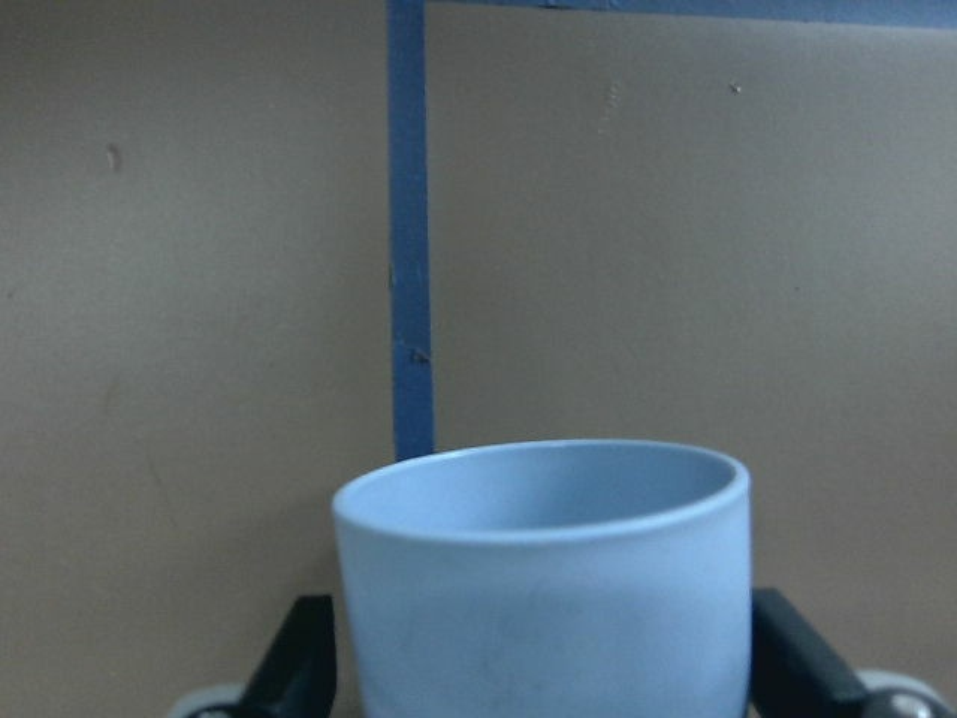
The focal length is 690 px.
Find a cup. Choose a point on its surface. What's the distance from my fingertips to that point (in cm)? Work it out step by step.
Where the fingertips would meet: pixel (533, 611), depth ≈ 16.0 cm
Cup: pixel (536, 579), depth ≈ 11.5 cm
Ahead = object depth - fingertip depth = 11.5 - 16.0 = -4.5 cm
Right of the fingertips ≈ -0.3 cm
Down from the fingertips ≈ -2.2 cm
Straight-line distance = √(ahead² + right² + down²) = √((-4.5)² + (-0.3)² + (-2.2)²) = 5.0 cm
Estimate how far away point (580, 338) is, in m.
0.182
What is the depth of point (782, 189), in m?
0.194
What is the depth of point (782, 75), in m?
0.197
